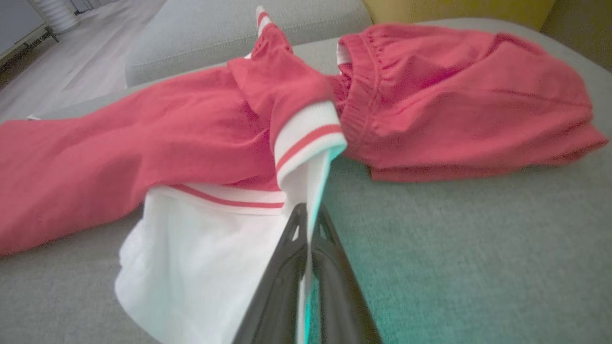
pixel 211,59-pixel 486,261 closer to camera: Pixel 486,261.
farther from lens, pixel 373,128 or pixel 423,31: Pixel 423,31.
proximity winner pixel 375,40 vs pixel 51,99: Pixel 375,40.
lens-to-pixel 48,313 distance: 0.14 m.
